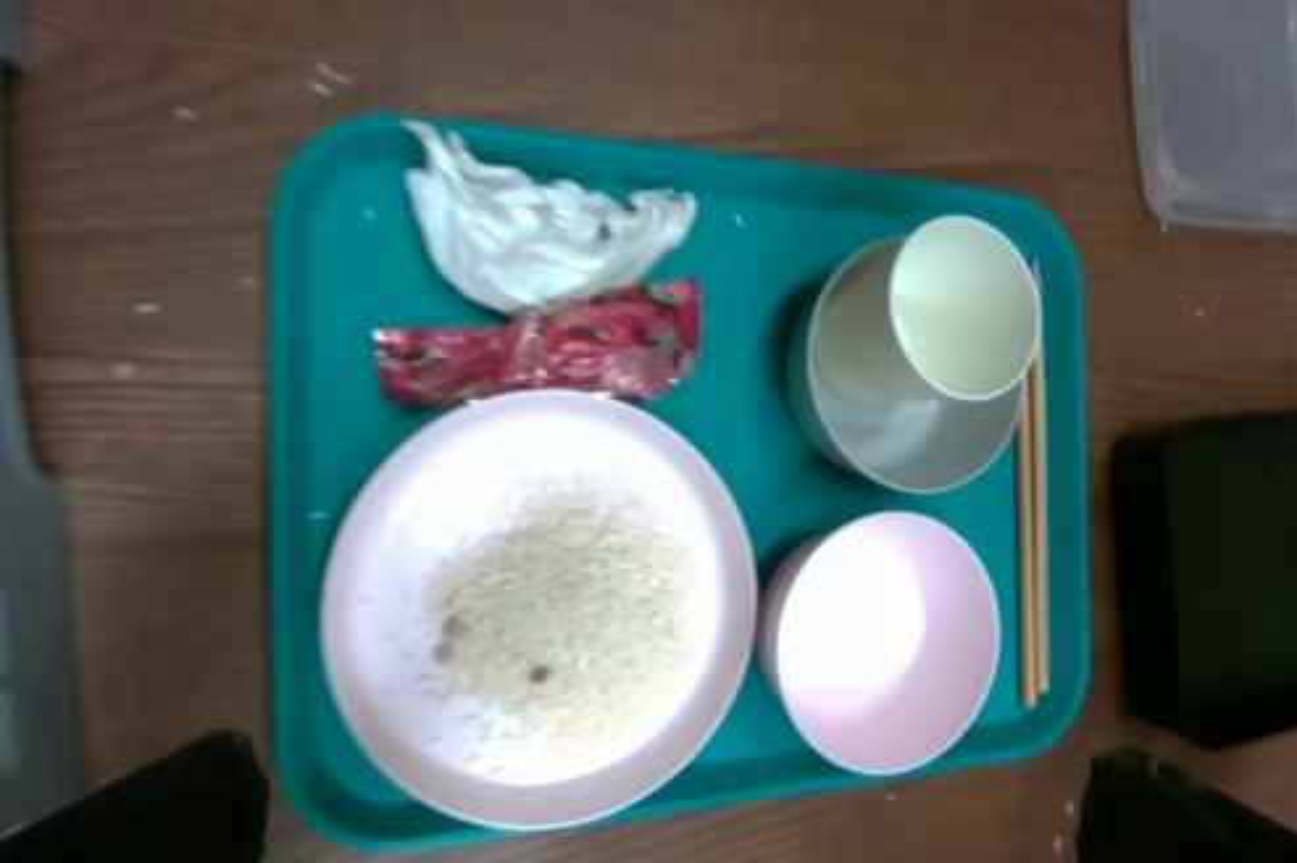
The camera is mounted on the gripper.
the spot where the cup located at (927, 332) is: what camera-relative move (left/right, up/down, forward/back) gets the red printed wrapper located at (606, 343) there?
134 millimeters to the right, 2 millimeters up and 18 millimeters back
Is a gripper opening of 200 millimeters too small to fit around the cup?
No
